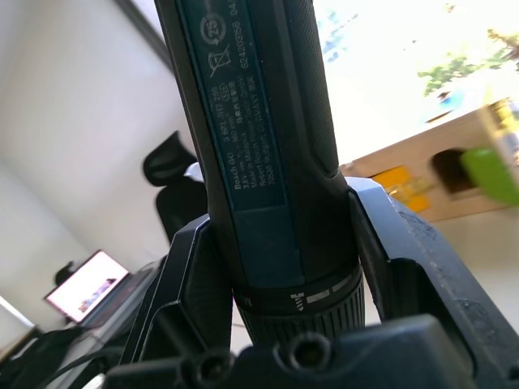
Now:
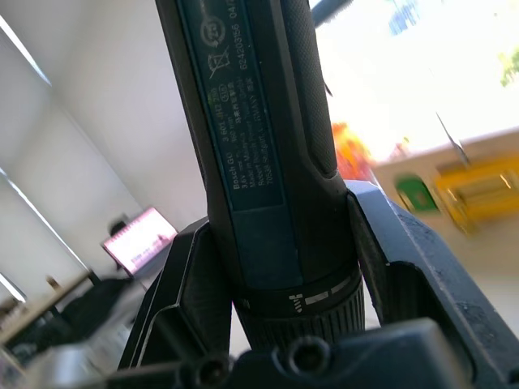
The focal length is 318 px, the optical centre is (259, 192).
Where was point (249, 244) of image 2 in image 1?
on the gripper
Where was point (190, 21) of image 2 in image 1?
on the gripper
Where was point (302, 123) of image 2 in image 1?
on the gripper
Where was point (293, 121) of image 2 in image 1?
on the gripper
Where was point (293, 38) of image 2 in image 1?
on the gripper
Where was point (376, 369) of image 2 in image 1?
on the gripper
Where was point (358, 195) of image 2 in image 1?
on the gripper
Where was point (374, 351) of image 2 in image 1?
on the gripper
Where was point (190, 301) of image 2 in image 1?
on the gripper
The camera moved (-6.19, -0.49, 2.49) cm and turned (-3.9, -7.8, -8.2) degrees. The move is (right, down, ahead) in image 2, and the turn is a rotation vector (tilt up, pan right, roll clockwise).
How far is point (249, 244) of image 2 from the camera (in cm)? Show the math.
Same point in image 1: it moves with the camera, so can't triangulate
Estimated depth ≈ 7.5 cm
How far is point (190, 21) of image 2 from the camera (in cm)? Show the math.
Same point in image 1: it moves with the camera, so can't triangulate
Estimated depth ≈ 6.3 cm
